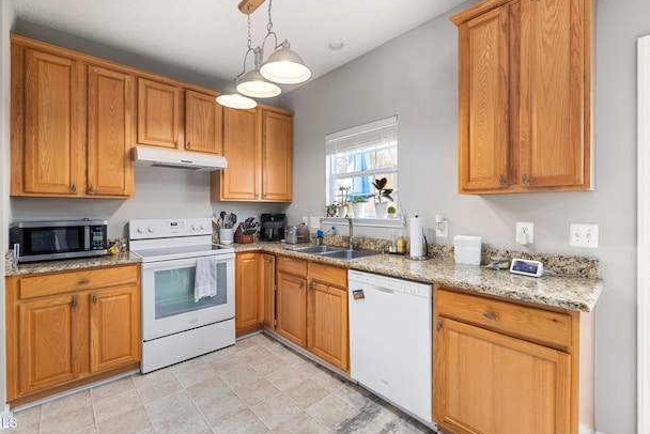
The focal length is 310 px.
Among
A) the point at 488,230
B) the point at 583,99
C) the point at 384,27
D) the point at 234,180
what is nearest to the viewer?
the point at 583,99

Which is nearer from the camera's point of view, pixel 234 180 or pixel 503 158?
pixel 503 158

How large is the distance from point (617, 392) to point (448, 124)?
1.81m

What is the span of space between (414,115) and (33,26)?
3087 mm

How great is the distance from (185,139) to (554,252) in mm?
3033

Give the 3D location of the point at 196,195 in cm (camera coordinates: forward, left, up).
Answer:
(333, 137, 23)

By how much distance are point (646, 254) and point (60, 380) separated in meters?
3.52

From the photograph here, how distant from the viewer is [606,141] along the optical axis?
1631 millimetres

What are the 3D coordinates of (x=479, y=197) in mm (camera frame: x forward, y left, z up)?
(2120, -1039, 133)

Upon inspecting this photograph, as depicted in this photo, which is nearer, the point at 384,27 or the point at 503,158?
the point at 503,158

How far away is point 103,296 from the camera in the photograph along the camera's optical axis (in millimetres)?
2282

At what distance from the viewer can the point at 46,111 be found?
7.46ft

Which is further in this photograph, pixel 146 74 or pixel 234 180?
pixel 234 180

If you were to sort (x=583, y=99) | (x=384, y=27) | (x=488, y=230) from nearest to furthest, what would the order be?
(x=583, y=99) < (x=488, y=230) < (x=384, y=27)

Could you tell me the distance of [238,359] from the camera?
2689 millimetres

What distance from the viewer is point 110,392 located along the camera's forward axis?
222 centimetres

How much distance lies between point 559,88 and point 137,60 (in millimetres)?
3386

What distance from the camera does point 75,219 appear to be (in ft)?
8.43

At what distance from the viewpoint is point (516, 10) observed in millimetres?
1685

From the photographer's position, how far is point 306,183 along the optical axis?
3.61 metres

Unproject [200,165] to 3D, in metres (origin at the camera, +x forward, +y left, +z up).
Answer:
(2.93, 1.16, 0.48)

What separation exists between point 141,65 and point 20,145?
52.0 inches

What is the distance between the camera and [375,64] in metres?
2.80
